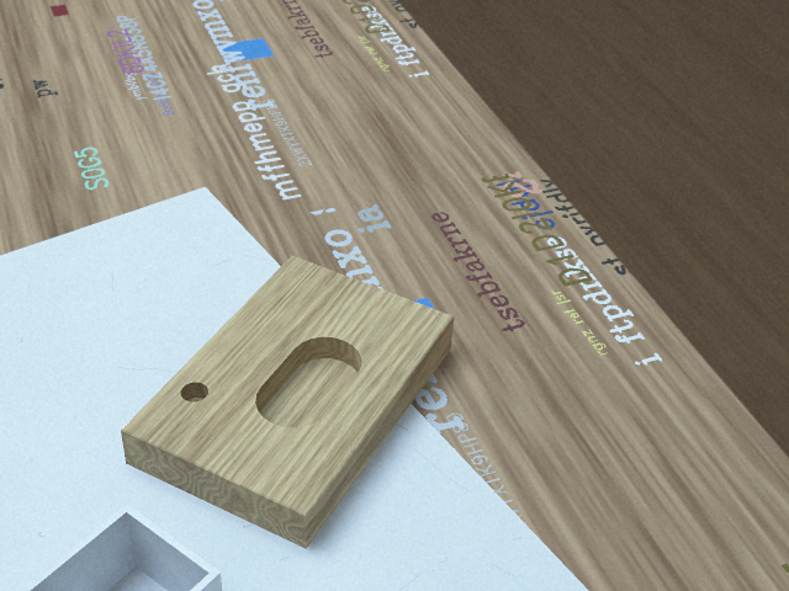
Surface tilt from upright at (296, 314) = 90 deg
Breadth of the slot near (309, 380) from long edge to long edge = 1 inch
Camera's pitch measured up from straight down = 49 deg
